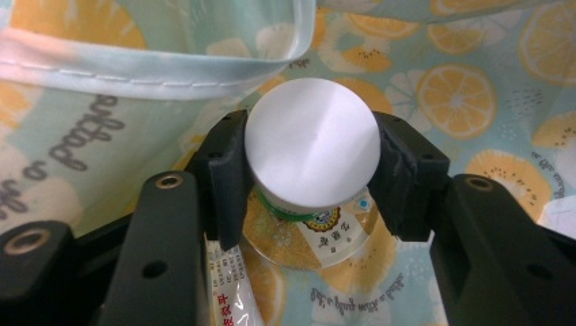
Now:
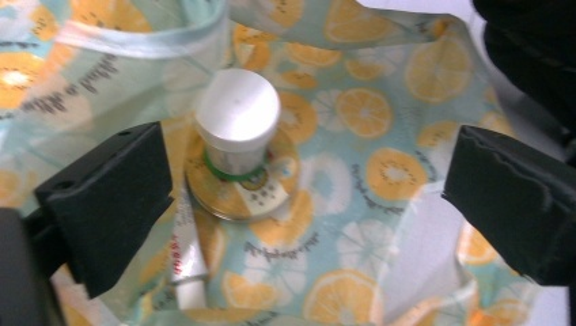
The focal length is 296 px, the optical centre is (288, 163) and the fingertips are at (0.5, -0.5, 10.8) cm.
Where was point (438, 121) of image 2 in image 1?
[572, 111]
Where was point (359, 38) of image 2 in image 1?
[477, 6]
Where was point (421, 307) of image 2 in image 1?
out of view
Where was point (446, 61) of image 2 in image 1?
out of view
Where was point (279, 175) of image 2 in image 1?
[354, 208]
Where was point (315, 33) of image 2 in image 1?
[418, 4]
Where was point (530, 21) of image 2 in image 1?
out of view
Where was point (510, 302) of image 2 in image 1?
out of view
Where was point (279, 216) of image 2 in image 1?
[354, 255]
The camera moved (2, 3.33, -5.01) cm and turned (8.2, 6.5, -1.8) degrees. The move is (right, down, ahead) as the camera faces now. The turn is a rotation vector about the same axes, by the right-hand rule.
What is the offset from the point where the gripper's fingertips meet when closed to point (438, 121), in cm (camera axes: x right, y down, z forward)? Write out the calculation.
In image 1: (572, 111)
Lens distortion: small
With the camera's turn undone = (572, 111) rotated by (-8.2, -6.5, 1.8) degrees = (512, 164)
Parallax in x = 512 − 438 = 74 px
Pixels from centre = 512 − 288 = 224 px
Depth = (focal length × move right − pixels from centre × move ahead) ÷ parallax = (296 × 2 − 224 × (-5.01)) ÷ 74 = (592 − (-1122.24)) ÷ 74 = 1714.24 ÷ 74 = 23.2 cm
Right of the camera = (x − centre x) × depth ÷ focal length = (438 − 288) × 23.2 ÷ 296 = 11.8 cm
Down from the camera = (y − centre y) × depth ÷ focal length = (121 − 163) × 23.2 ÷ 296 = -3.3 cm
Offset = (right, down, depth) − fingertips = (11.8, -3.3, 23.2) − (0.5, -0.5, 10.8) = (11.3, -2.8, 12.4) cm
Between the fingers? no
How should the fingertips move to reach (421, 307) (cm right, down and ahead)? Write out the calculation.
In image 1: out of view, so can't triangulate
Depth ≈ 18.7 cm
Right of the camera = (x − centre x) × depth ÷ focal length = (421 − 288) × 18.7 ÷ 296 = 8.4 cm
Down from the camera = (y − centre y) × depth ÷ focal length = (307 − 163) × 18.7 ÷ 296 = 9.1 cm
Offset = (right, down, depth) − fingertips = (8.4, 9.1, 18.7) − (0.5, -0.5, 10.8) = (7.9, 9.6, 7.9) cm
Between the fingers? no
